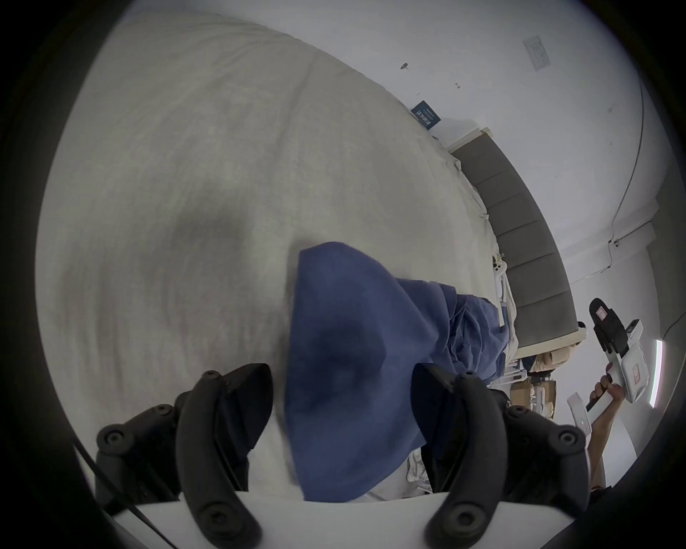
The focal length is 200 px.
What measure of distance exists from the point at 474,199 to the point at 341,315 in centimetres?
96.3

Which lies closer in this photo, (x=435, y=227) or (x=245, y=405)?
(x=245, y=405)

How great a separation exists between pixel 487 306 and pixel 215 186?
38.4cm

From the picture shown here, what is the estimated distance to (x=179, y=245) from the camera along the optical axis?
86mm

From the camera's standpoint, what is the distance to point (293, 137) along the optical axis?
166 millimetres

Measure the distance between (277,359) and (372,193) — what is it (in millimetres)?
201

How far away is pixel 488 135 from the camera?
2.587 feet

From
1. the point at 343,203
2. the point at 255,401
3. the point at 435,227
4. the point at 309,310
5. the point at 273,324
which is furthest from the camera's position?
the point at 435,227

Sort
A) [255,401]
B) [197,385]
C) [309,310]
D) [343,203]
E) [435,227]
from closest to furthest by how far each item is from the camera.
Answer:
[197,385], [255,401], [309,310], [343,203], [435,227]

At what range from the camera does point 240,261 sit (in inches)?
4.29

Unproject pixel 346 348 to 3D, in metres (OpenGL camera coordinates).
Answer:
(0.002, -0.051, -0.134)

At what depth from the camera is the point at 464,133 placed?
91.6 centimetres

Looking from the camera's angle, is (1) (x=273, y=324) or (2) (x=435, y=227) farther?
(2) (x=435, y=227)

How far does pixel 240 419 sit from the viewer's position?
0.213 feet

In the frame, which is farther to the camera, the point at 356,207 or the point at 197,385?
the point at 356,207

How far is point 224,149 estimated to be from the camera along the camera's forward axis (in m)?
0.117

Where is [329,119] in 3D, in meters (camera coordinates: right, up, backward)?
(-0.019, 0.212, -0.223)

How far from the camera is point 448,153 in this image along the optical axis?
916 mm

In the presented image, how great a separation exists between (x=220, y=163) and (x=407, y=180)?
296mm

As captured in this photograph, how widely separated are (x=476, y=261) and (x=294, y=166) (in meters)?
0.520

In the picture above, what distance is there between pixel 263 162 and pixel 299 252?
0.081 m

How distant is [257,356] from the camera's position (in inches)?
3.92

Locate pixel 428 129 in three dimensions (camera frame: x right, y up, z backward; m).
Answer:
(0.504, 0.863, -0.925)
